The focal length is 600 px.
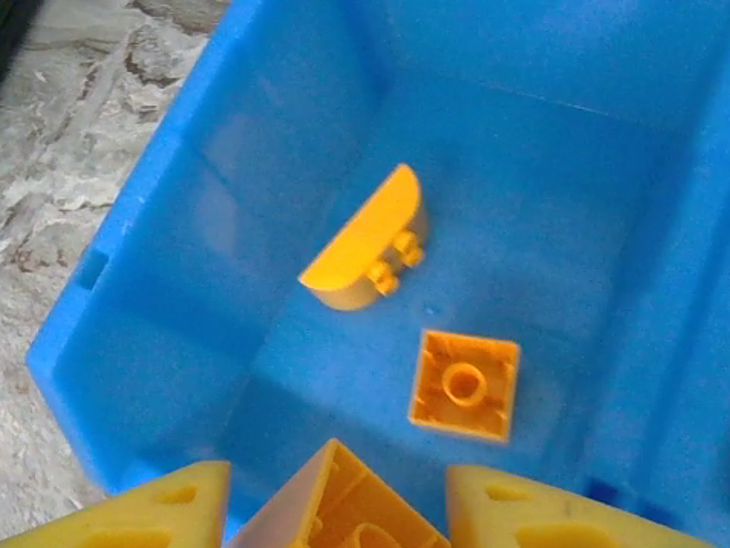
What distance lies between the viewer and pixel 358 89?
0.843 ft

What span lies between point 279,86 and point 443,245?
0.326ft

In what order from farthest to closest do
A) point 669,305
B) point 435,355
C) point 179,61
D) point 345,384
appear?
point 179,61 → point 345,384 → point 435,355 → point 669,305

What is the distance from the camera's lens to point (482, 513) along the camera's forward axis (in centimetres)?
7.4

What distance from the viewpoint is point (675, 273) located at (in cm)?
13.4

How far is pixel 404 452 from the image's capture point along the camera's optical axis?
23.8 cm

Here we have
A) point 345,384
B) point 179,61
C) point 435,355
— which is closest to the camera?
point 435,355

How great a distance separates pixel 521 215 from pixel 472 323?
52mm

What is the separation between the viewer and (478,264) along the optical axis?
0.839 feet

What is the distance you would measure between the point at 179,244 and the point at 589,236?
163 mm

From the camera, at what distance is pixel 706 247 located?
0.134m

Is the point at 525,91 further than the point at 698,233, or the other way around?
the point at 525,91

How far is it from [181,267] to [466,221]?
0.126m

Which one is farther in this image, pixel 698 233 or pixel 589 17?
pixel 589 17

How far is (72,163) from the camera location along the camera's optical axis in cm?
33.1

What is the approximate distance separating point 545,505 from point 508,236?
0.625 ft

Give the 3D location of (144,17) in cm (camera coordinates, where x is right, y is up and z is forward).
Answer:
(-13.5, 15.7, 35.6)

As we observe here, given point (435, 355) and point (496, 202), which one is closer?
point (435, 355)

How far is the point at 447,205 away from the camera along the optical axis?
267mm

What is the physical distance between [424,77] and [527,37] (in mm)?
53

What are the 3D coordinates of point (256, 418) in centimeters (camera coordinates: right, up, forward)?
(-4.7, -6.2, 25.6)

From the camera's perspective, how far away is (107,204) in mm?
316

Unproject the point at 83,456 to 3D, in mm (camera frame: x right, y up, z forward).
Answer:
(-91, -59, 189)
